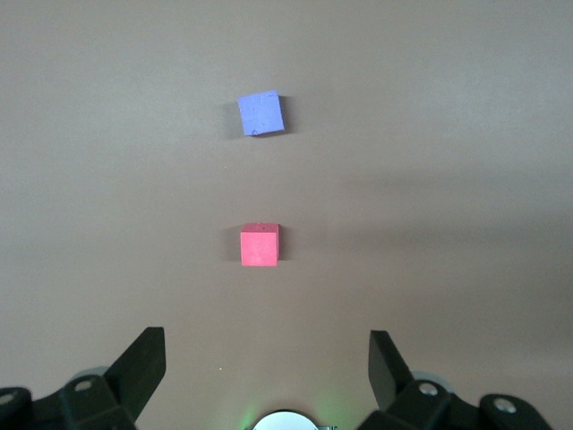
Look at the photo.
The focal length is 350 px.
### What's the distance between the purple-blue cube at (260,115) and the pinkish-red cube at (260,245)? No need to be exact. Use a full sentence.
Going straight from the purple-blue cube at (260,115) to the pinkish-red cube at (260,245) covers 21 cm.

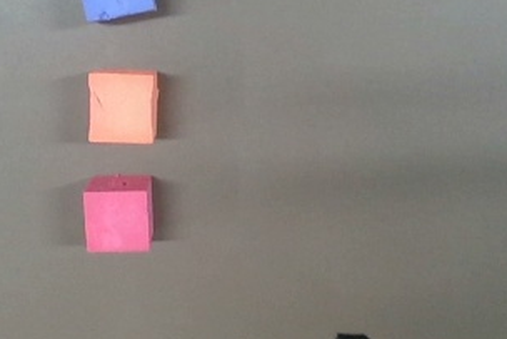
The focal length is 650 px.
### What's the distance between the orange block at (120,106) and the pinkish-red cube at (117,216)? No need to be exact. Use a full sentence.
Going straight from the orange block to the pinkish-red cube covers 10 cm.

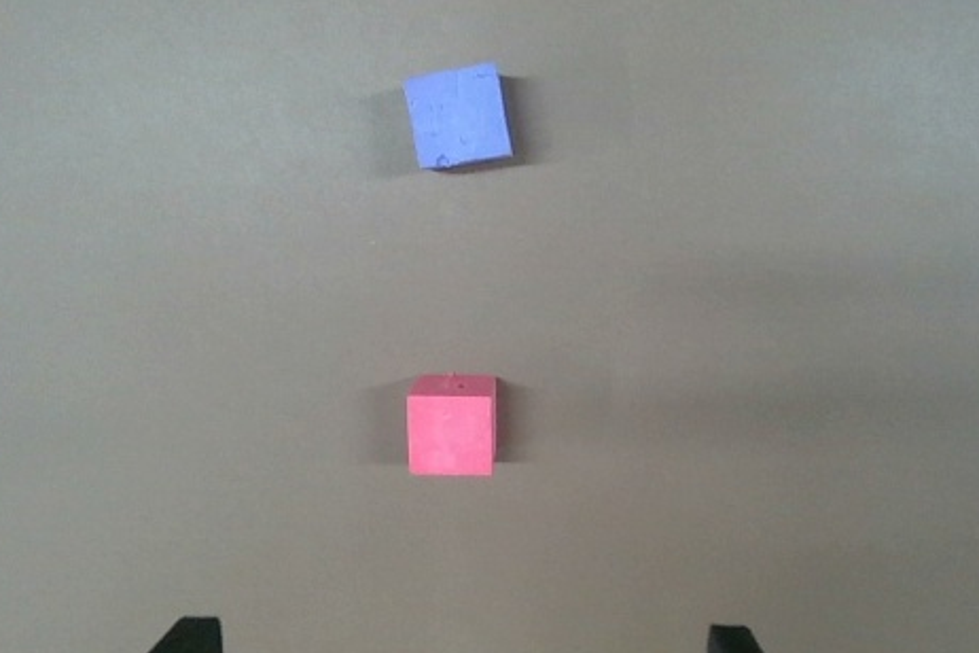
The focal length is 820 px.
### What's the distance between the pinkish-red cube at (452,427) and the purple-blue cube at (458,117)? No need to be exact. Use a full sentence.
Going straight from the pinkish-red cube at (452,427) to the purple-blue cube at (458,117) covers 21 cm.

